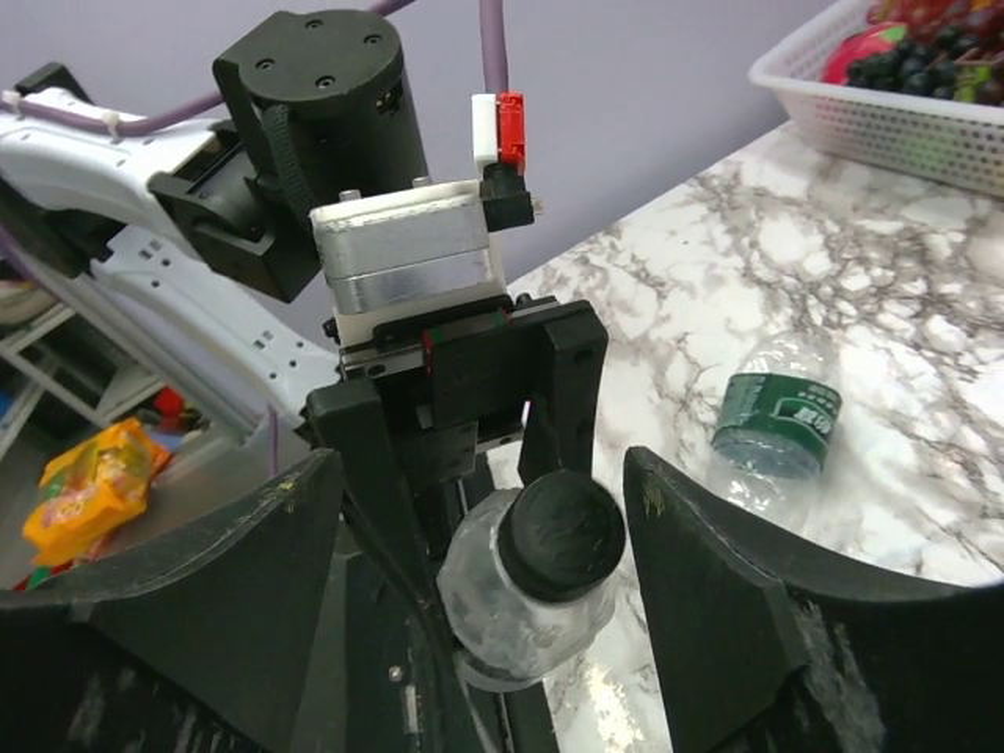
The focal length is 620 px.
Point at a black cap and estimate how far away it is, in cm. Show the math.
Pixel: (562, 537)
Edges: (510, 576), (610, 498)
Apparent size = √((610 − 510)² + (576 − 498)²) = 127 px
True size ≈ 3.3 cm
Depth = focal length × true size ÷ apparent size = 620 × 3.3 ÷ 127 = 16.1 cm
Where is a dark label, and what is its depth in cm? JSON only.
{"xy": [796, 408], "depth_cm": 40.5}
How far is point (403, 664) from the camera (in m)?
0.48
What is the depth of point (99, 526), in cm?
78.1
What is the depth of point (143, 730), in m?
0.07
